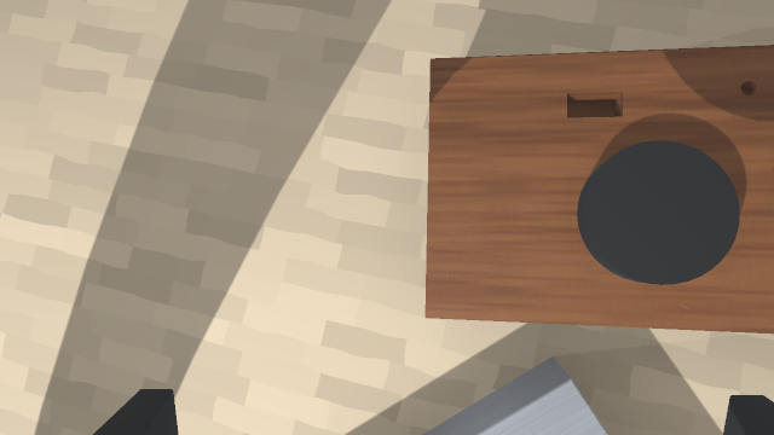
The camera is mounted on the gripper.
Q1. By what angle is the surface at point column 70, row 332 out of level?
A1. about 0 degrees

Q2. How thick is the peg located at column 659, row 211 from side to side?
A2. about 4.4 cm

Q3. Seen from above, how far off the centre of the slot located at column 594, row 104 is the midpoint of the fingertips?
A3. about 9.6 cm

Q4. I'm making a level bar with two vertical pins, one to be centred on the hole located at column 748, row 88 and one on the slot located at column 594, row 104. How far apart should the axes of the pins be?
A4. about 4.7 cm

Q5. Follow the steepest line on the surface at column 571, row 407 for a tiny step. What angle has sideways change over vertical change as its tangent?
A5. about 90 degrees

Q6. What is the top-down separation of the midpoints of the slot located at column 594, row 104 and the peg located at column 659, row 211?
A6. about 4.0 cm

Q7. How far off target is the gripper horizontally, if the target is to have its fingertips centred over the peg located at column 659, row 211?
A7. about 7.7 cm

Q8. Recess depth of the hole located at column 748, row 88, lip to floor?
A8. about 0.7 cm

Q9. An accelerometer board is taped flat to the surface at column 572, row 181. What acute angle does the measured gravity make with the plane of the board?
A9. about 90 degrees

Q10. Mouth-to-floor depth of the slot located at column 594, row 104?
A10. about 1.1 cm

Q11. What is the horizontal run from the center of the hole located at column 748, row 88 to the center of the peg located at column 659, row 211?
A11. about 5.1 cm

